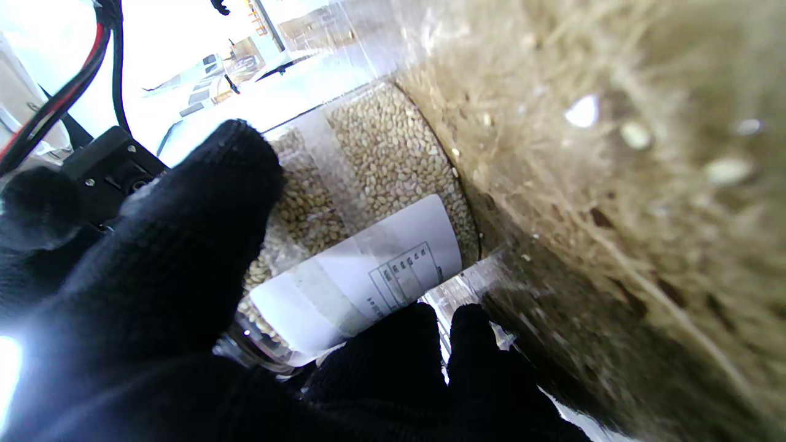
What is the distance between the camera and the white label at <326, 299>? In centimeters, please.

10 centimeters.

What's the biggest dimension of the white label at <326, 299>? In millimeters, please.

around 60 millimeters

